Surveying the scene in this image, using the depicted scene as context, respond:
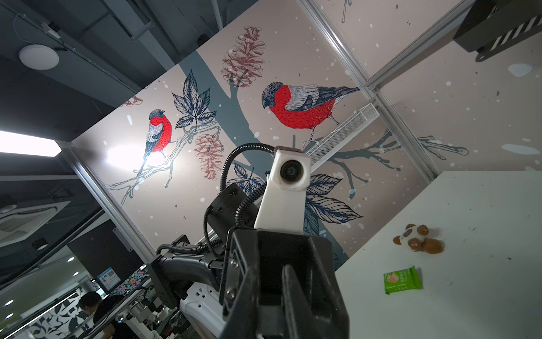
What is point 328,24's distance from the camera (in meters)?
0.74

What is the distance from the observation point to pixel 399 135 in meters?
0.77

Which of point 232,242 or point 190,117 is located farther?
point 190,117

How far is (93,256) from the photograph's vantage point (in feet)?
2.30

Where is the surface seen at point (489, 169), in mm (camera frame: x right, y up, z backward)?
(674, -10, -582)

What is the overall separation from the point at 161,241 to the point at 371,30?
1.00 meters

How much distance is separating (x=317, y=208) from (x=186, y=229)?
507 mm

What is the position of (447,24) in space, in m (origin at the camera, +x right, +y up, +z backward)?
(0.405, 0.303, -0.433)

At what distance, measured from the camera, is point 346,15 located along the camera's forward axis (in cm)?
67.1

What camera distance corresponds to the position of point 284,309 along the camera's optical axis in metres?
0.08

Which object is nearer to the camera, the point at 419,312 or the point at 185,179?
the point at 419,312

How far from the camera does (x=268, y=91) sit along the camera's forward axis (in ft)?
2.47

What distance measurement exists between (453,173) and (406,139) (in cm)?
18.3

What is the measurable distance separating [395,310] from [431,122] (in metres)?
0.57

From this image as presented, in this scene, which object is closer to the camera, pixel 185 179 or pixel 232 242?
pixel 232 242

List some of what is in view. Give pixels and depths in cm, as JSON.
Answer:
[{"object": "green packet", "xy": [402, 278], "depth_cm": 46.0}, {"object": "panda toy", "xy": [418, 240], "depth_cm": 50.1}]

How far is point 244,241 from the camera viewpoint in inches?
5.89

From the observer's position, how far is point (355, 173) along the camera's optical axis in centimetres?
76.7
